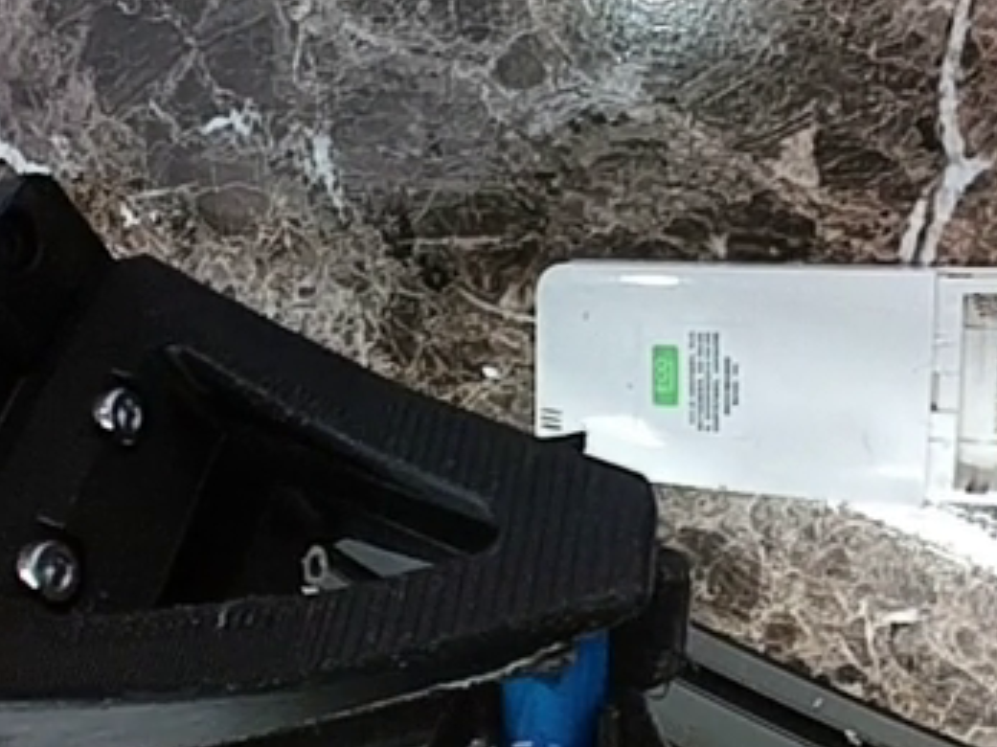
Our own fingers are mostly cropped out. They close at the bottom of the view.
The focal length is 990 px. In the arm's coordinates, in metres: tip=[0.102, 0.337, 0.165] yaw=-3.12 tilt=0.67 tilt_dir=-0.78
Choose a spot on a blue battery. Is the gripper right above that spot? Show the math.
Blue battery: at (553, 711)
Spot straight below the gripper: (840, 465)
Offset right in the picture ≈ 0.005 m (measured in the arm's xy plane; from this camera angle, the point appears left of the landing spot)
Offset up in the picture ≈ 0.007 m (measured in the arm's xy plane; from this camera angle, the point appears below the landing spot)
Picture right, in the arm's axes = (cos(yaw), sin(yaw)) = (cos(-3.12), sin(-3.12)) = (-1.000, -0.022)
Picture up, in the arm's axes = (-sin(yaw), cos(yaw)) = (0.022, -1.000)
Move = offset right · picture right + offset up · picture up = 0.005 · (-1.000, -0.022) + 0.007 · (0.022, -1.000) = (-0.005, -0.007) m
Goal = tip + move = (0.102, 0.337) + (-0.005, -0.007) = (0.097, 0.330) m
Distance to move = √((-0.005)² + (-0.007)²) = 0.009 m
Lined up (within 0.02 m)? 0.009 < 0.02, so yes
